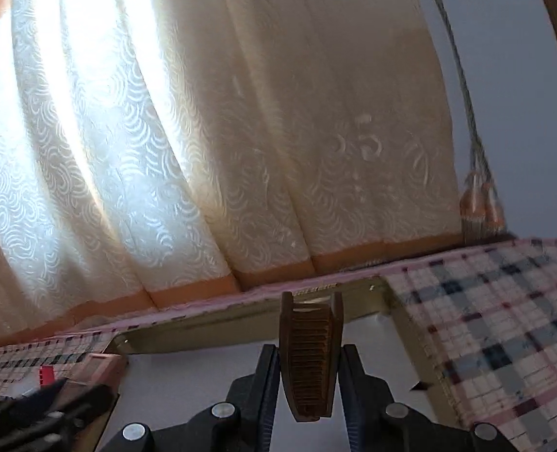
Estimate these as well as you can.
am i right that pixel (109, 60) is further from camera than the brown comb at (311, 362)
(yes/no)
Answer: Yes
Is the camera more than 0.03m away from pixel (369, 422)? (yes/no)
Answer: Yes
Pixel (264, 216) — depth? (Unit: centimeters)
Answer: That's 35.3cm.
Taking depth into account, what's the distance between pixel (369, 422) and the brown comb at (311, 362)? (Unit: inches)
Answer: About 1.4in apart.
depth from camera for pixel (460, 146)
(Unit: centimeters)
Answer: Pixel (460, 146) sits about 35.2cm away.
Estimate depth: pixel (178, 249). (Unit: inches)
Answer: Looks like 14.6in.
